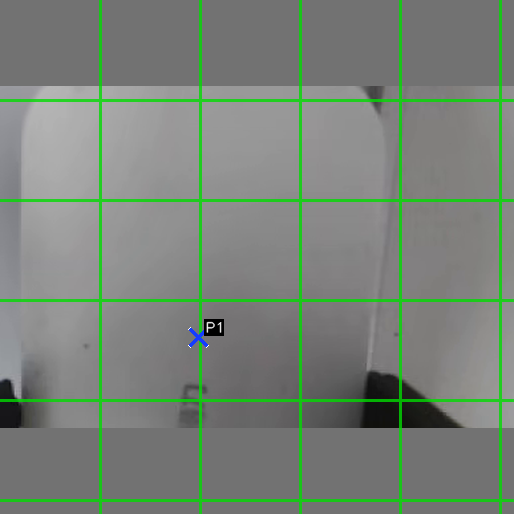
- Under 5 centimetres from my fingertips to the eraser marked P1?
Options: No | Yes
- Yes
